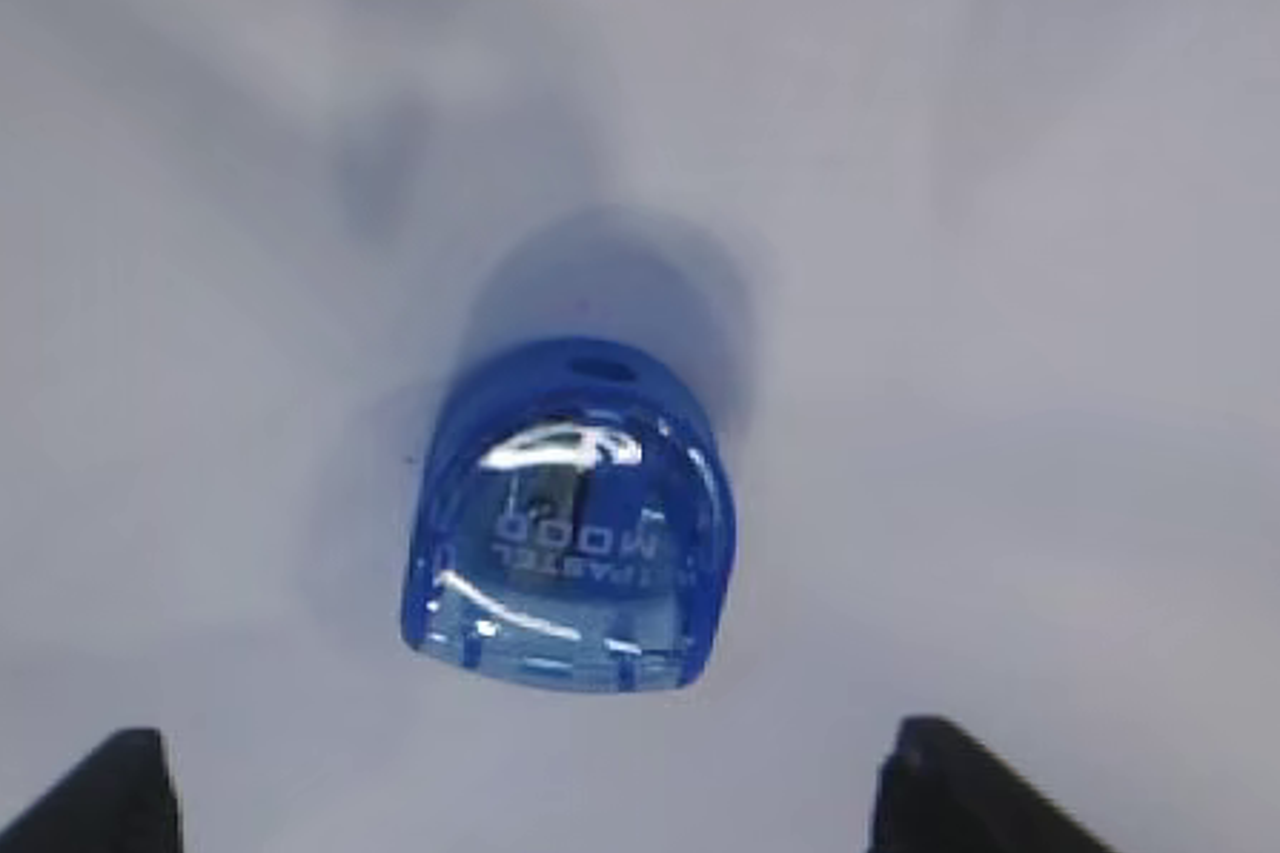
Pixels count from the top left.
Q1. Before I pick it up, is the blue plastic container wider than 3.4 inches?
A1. no

